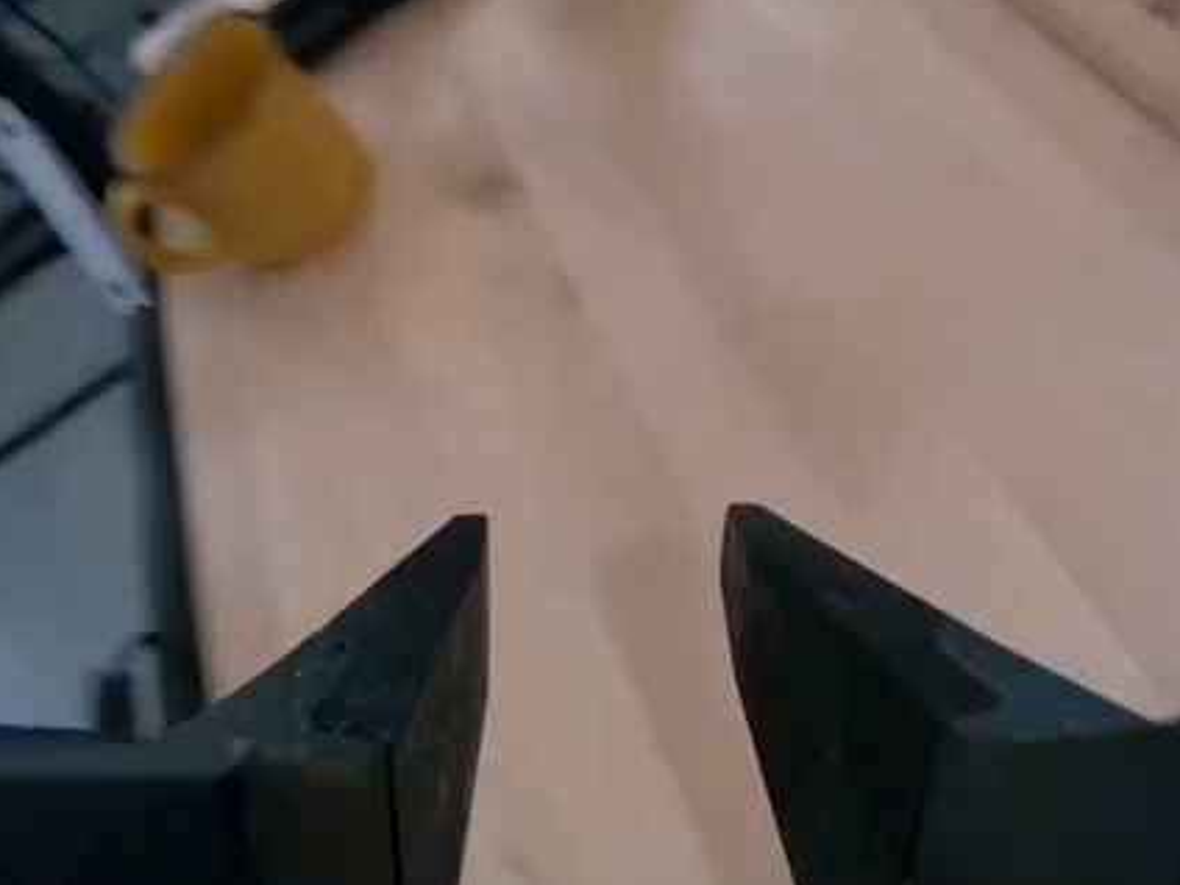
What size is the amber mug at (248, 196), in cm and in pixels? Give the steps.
Real span ≈ 12.9 cm
Endpoints: (145, 81), (305, 260)
Span in the image = √((305 - 145)² + (260 - 81)²) = 240 px
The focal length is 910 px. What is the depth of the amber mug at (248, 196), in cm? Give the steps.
Distance from the camera = focal length · real span / span in the image = 910 · 12.9 / 240 = 48.9 cm
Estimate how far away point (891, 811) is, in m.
0.067
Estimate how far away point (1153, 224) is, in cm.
31.0
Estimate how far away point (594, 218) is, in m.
0.429
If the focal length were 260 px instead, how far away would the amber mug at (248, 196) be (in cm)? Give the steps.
Distance from the camera = focal length · real span / span in the image = 260 · 12.9 / 240 = 14.0 cm
